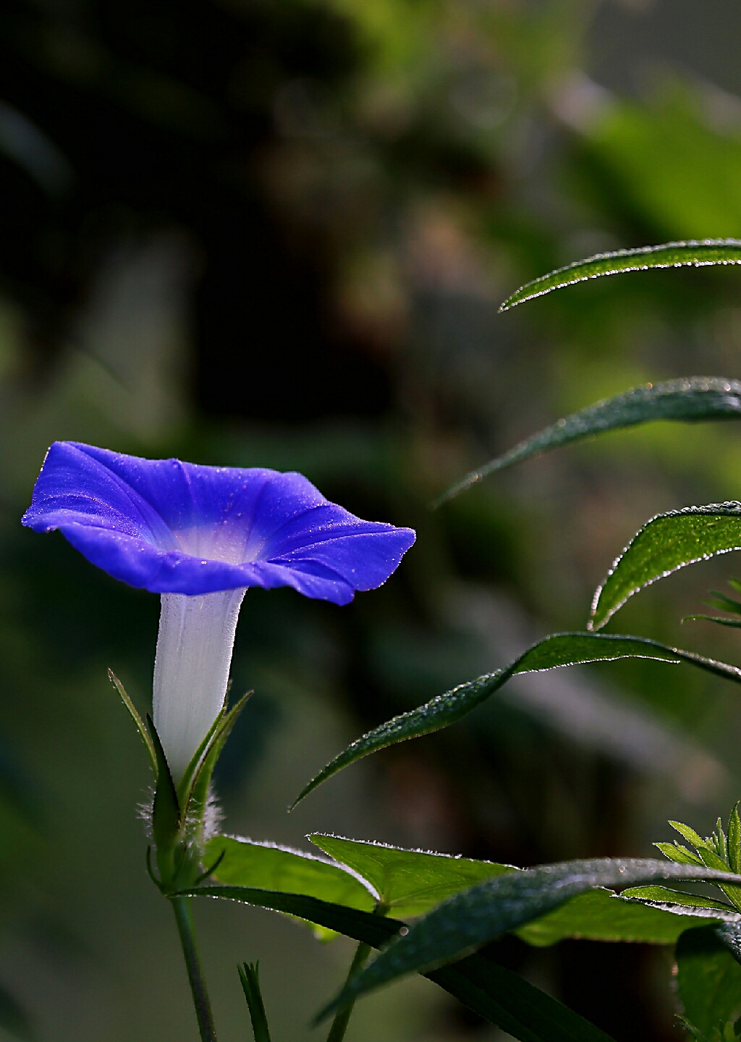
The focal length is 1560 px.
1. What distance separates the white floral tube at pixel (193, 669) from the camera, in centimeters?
about 18.0 cm
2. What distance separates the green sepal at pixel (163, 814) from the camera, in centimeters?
about 17.0 cm
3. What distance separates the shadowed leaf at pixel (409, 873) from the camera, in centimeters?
about 16.6 cm
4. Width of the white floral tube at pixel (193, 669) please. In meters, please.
about 0.009 m
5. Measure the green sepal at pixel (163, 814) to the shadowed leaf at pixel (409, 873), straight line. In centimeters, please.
about 2.8 cm
